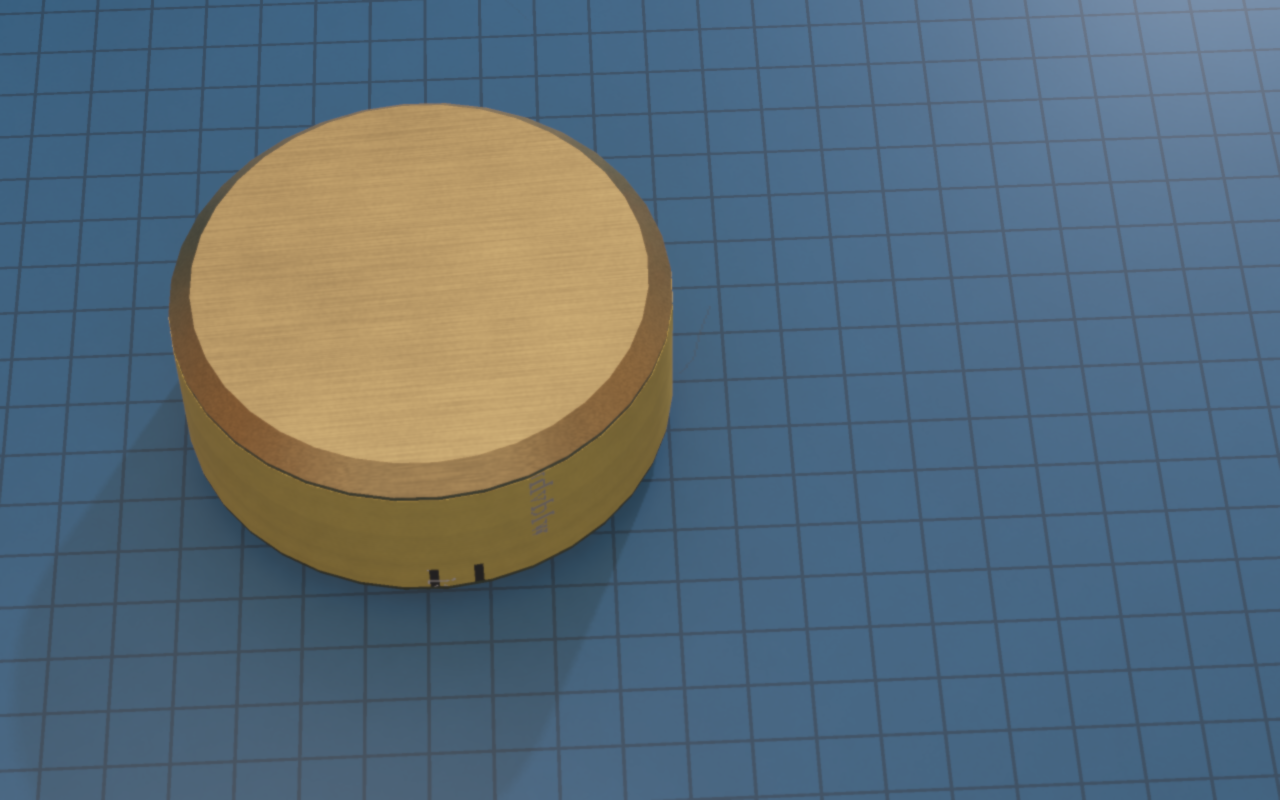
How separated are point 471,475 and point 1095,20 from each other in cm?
17.7

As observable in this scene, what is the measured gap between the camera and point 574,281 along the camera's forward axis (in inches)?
21.57

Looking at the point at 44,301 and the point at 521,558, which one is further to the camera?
the point at 44,301

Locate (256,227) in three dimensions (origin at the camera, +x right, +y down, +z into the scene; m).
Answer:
(-0.065, -0.029, 0.555)

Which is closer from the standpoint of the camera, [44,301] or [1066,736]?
[1066,736]

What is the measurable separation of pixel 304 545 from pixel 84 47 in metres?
0.133

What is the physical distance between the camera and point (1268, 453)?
0.569m

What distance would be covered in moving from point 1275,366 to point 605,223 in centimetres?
12.4

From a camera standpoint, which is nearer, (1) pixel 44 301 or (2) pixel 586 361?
(2) pixel 586 361

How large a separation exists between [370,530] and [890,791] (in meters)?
0.095

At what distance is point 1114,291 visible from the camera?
1.938 feet

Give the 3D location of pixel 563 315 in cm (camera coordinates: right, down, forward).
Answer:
(-1.3, -1.4, 54.4)

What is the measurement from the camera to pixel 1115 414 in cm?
57.4

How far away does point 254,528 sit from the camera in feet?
1.813

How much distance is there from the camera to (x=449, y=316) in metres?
0.544

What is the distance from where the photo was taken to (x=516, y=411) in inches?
20.94

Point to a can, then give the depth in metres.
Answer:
(424, 344), 0.540 metres

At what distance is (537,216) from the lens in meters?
0.556
